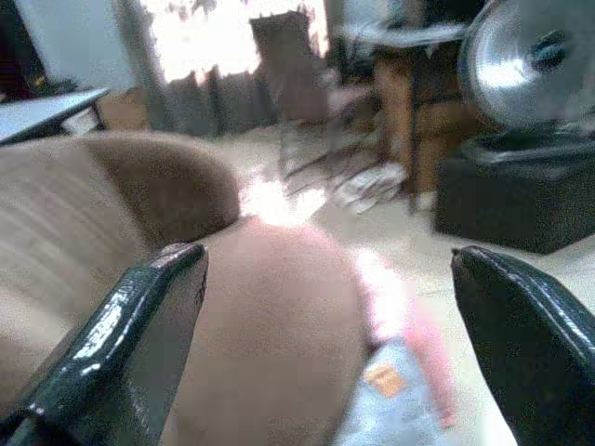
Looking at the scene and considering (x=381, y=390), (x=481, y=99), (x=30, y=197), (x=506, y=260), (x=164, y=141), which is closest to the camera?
(x=506, y=260)

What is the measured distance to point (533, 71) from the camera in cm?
111.9

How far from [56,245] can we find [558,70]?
4.493ft

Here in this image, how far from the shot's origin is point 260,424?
0.52 m

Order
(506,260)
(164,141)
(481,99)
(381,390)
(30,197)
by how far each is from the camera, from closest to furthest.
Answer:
(506,260) → (381,390) → (30,197) → (164,141) → (481,99)

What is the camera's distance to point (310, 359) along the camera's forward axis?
59.3cm

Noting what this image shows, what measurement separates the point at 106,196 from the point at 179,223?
17.8 centimetres

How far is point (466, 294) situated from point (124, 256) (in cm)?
88.7

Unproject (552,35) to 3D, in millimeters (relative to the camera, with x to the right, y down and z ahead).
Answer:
(721, -541, 1076)

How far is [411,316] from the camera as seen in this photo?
0.71 m

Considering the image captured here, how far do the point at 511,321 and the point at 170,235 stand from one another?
0.95 m

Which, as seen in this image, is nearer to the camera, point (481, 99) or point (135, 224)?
point (135, 224)

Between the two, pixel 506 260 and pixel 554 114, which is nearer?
pixel 506 260

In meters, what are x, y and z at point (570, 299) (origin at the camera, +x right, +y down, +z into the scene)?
(0.051, 0.014, 0.071)

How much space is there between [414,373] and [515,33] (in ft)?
3.47

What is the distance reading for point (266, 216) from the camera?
1.01 metres

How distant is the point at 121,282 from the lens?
7.4 cm

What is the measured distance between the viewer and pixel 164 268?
0.08m

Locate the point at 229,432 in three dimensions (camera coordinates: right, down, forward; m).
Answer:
(-0.094, 0.277, 0.506)

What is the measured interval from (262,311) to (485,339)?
0.60 metres

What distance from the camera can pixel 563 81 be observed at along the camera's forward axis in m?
1.11

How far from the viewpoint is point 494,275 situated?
85mm
